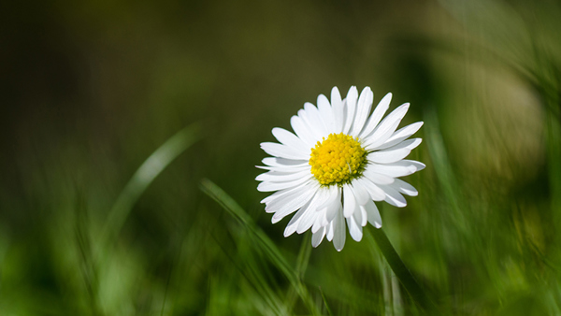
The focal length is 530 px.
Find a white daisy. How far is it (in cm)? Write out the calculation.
Location: (338, 165)
Edge pixels: (273, 220), (408, 107)
Span in the image = √((408 - 273)² + (220 - 107)²) = 176 px
Real span ≈ 2.4 cm
Depth = focal length × real span / span in the image = 530 × 2.4 / 176 = 7.2 cm
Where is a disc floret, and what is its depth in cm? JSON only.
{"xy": [338, 159], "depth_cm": 7.2}
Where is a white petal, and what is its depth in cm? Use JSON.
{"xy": [282, 176], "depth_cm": 7.6}
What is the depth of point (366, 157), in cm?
7.3
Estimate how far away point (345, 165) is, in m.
0.07
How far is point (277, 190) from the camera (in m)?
0.07
